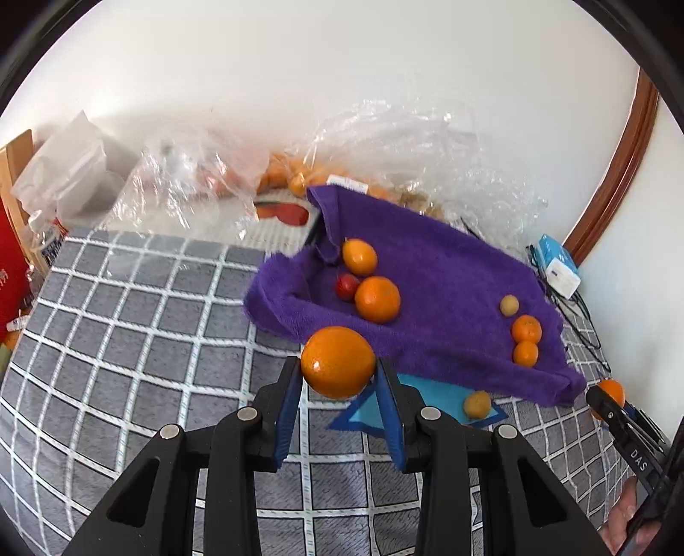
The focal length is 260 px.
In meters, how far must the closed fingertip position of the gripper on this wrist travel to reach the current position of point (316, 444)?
0.068

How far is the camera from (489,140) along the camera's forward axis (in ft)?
1.171

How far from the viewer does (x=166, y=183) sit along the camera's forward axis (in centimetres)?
22.5

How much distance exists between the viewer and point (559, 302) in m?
0.378

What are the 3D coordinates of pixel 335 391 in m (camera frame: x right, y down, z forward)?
(-0.001, 0.040, 0.106)

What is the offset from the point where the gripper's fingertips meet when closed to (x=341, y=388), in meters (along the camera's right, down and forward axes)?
(0.002, 0.003, -0.025)

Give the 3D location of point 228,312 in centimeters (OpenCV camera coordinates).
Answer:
(-8.8, 1.3, 19.8)

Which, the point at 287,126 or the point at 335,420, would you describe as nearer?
the point at 335,420

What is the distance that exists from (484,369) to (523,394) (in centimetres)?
8.1

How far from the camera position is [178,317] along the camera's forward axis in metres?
0.184

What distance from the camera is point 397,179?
37.1 cm

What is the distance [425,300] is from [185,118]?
476 millimetres

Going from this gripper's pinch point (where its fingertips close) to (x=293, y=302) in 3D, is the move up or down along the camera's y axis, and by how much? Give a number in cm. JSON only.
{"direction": "up", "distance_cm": 3.1}

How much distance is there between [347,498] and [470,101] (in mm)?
538

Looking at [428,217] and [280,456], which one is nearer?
[280,456]

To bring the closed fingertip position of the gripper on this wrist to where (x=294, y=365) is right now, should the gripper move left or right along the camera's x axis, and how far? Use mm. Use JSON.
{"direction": "left", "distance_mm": 18}

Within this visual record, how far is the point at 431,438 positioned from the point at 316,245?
0.207 metres

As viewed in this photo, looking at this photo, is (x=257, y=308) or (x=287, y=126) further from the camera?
(x=287, y=126)

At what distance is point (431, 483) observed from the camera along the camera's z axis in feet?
0.164

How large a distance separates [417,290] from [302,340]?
140 mm

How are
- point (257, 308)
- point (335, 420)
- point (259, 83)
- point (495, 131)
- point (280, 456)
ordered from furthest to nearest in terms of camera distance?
point (495, 131) → point (259, 83) → point (257, 308) → point (335, 420) → point (280, 456)

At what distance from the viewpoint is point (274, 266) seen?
184 mm

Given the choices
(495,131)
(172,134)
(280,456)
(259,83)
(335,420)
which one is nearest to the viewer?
(280,456)

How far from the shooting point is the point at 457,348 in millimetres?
192

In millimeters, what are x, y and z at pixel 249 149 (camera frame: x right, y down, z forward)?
(-119, -198, 299)

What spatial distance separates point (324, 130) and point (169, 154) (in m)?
0.215

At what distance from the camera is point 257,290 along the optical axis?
0.626 ft
